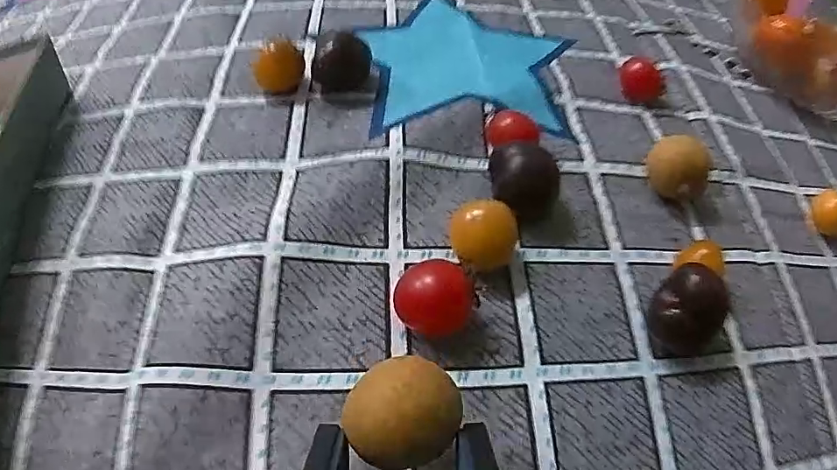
Input: First claim: the tan longan is nearer the camera than the blue star. Second claim: the blue star is nearer the camera than the tan longan. Which is false, the second claim or the first claim?
Output: the second claim
Input: In a depth image where larger numbers mean farther from the camera, which would have the smaller value, the blue star or the red tomato at 433,298?
Output: the red tomato
